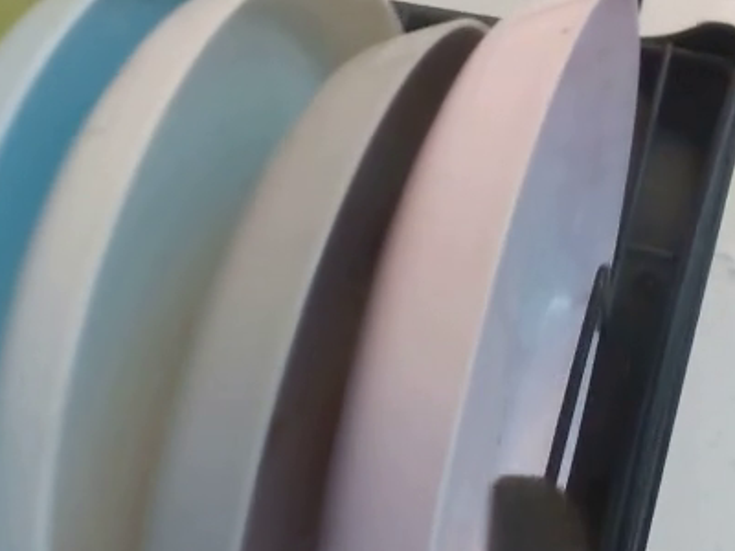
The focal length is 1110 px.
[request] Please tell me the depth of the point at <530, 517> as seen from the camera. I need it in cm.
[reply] Around 10.2 centimeters.
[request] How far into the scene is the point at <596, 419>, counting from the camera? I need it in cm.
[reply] 34.1 centimeters, roughly.
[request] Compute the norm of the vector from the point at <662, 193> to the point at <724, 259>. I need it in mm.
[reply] Somewhere around 32 millimeters.
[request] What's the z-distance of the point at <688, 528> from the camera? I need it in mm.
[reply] Approximately 349 millimeters.
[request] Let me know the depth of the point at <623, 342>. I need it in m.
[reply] Estimated at 0.349 meters.
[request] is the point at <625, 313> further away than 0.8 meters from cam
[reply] No
